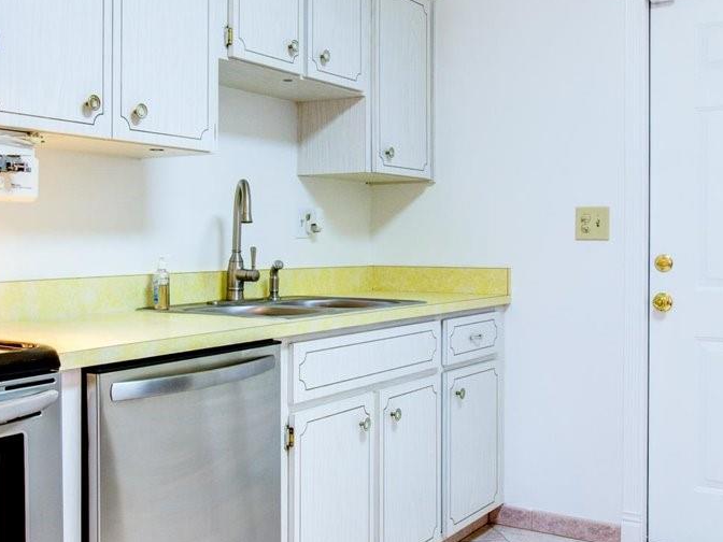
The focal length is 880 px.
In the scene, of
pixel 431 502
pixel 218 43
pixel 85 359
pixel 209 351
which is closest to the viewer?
pixel 85 359

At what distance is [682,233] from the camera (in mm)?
3217

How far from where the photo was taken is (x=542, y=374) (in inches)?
135

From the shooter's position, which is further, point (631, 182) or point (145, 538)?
point (631, 182)

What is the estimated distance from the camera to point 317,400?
237 centimetres

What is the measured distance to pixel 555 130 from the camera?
11.2 feet

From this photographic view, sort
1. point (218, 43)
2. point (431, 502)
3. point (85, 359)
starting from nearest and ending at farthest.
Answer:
point (85, 359) → point (218, 43) → point (431, 502)

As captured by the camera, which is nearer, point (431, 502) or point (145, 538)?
point (145, 538)

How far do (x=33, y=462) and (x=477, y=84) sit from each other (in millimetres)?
2517

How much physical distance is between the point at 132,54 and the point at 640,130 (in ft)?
6.27

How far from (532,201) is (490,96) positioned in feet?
1.51

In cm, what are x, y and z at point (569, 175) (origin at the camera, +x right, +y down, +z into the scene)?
(78, -36, 338)

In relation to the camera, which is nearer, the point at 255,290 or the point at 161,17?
the point at 161,17

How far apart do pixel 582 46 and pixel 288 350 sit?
5.98 ft

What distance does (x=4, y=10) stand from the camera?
1.83 metres

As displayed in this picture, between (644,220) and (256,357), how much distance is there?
69.5 inches

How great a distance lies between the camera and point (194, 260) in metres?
2.82

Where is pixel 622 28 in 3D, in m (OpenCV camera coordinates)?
(0.94, -0.89, 3.28)

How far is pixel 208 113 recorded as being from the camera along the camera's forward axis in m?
2.41

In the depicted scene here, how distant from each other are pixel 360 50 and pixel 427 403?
1.27 m

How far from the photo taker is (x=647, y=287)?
3.27 metres

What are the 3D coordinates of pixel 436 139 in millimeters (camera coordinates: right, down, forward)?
(299, -545, 3648)

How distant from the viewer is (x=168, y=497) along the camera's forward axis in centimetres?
185
